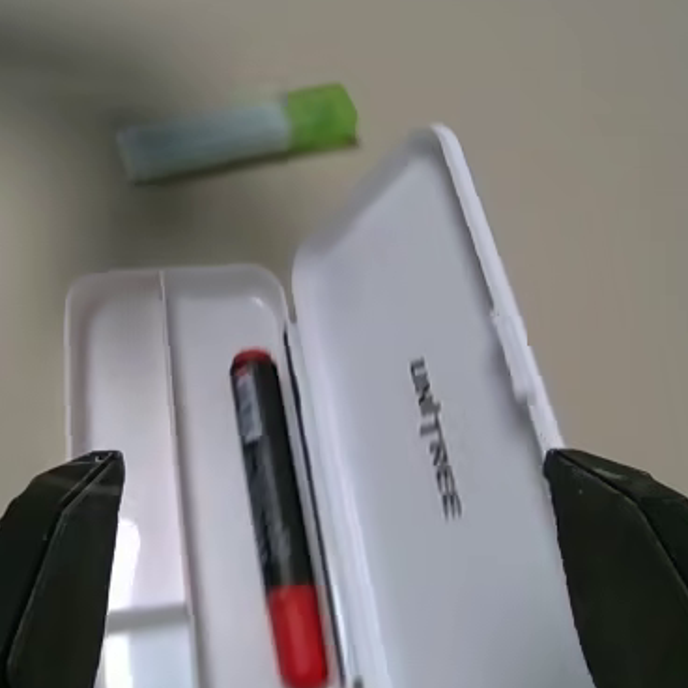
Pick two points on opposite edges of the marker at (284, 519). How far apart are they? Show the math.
Actual size ~ 1.6 cm
Opposite edges: (255, 525), (301, 517)
Size in pixels = sqrt((301 - 255)**2 + (525 - 517)**2) = 47 px
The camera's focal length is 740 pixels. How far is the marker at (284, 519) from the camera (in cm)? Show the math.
Depth = focal length * actual size / size in pixels = 740 * 1.6 / 47 = 25.2 cm
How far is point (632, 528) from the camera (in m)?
0.093
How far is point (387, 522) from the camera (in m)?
0.238
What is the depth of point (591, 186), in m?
0.355
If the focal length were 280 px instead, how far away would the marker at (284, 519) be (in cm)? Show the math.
Depth = focal length * actual size / size in pixels = 280 * 1.6 / 47 = 9.5 cm
